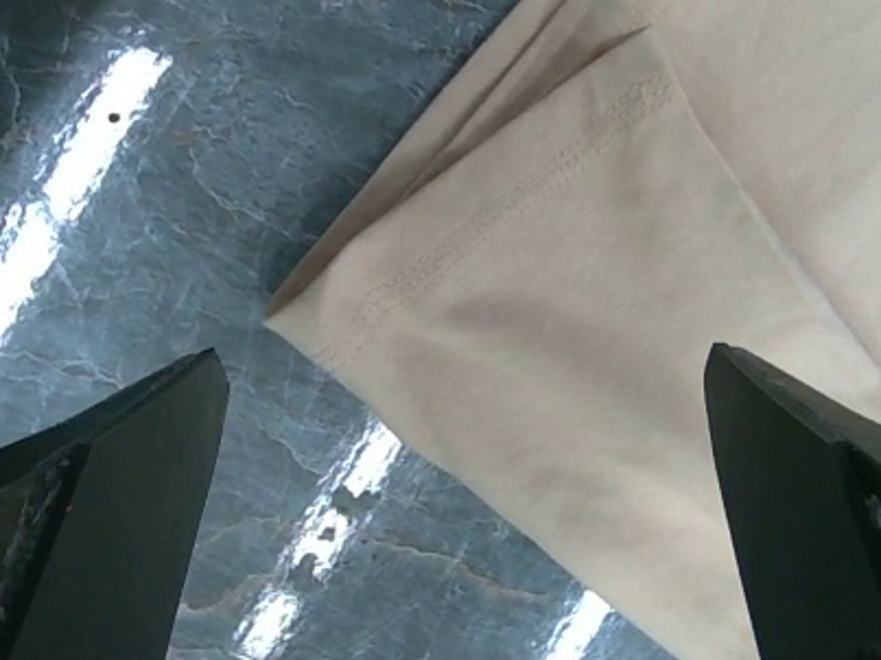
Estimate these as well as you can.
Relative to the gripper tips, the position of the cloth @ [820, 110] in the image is higher.
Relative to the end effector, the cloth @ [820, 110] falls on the right.
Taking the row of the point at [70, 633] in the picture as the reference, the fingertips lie above it.
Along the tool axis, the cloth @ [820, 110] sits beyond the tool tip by 118 mm.
